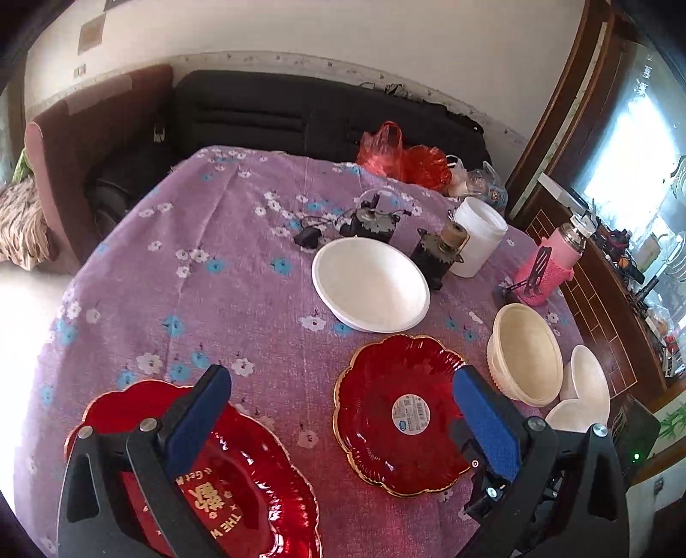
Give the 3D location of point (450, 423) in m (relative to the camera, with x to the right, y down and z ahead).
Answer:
(0.115, 0.142, 0.239)

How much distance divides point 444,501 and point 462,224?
35.4 centimetres

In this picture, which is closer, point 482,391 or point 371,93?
point 482,391

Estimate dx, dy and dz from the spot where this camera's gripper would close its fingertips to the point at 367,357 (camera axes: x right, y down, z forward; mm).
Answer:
(24, 30, 116)

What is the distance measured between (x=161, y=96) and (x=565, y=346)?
1.972 m

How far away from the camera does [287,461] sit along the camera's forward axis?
0.151 m

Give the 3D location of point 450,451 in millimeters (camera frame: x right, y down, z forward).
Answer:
(110, 165, 216)

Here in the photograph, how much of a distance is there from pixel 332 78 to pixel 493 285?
140.6 centimetres

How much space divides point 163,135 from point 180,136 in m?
0.106

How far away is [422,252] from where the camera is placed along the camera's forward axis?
33.6 centimetres

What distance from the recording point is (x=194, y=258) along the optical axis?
29.0cm

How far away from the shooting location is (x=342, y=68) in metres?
1.082

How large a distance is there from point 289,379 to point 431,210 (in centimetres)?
42.6

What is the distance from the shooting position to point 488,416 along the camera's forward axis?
0.073 metres

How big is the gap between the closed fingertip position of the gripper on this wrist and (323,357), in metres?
0.131

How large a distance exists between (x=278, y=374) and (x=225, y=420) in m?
0.077

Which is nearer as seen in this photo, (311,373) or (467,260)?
(311,373)

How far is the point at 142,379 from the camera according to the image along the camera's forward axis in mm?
184

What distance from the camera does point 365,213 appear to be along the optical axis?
1.127 feet

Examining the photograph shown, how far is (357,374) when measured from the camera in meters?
0.236

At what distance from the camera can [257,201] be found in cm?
39.1

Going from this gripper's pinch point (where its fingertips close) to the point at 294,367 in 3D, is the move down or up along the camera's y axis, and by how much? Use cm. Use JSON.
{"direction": "down", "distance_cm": 4.0}

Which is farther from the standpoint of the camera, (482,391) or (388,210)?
(388,210)

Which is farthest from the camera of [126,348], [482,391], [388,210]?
[388,210]

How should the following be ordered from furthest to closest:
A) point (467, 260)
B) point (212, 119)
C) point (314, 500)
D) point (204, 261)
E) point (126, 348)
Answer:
point (212, 119) > point (467, 260) > point (204, 261) > point (126, 348) > point (314, 500)

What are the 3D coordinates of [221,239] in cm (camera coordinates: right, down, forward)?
(-16.1, -6.7, 32.2)

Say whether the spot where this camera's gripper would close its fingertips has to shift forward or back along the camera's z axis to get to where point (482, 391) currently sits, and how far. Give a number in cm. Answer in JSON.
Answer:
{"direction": "back", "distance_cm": 4.9}
